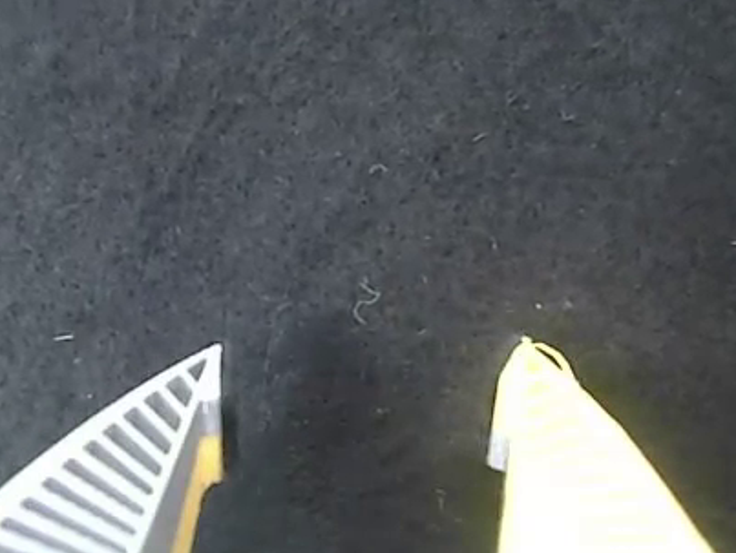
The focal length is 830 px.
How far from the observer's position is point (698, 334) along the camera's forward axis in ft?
0.498

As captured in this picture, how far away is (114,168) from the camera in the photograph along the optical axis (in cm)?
14.7

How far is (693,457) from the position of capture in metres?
0.152

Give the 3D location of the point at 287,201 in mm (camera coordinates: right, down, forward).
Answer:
(-14, -14, 149)

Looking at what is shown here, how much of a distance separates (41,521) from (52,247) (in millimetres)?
68

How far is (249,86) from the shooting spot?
14.9cm

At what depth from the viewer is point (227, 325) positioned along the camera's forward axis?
0.486 ft

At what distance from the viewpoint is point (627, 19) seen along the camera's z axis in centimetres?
15.2

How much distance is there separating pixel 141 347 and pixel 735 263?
105mm

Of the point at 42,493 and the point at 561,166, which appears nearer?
the point at 42,493

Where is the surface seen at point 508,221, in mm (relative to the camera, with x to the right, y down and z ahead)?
(25, -10, 151)

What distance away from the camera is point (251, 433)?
0.486ft

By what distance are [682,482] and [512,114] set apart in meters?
0.070

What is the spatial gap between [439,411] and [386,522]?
22mm

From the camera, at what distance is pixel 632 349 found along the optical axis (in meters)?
0.151

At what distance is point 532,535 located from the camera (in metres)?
0.095

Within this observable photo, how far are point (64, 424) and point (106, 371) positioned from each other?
12 millimetres

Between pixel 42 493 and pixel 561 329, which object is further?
pixel 561 329

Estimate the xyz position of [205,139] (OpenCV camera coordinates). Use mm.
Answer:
(-29, -25, 148)

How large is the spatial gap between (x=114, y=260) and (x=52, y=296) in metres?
0.013

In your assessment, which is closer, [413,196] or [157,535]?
[157,535]
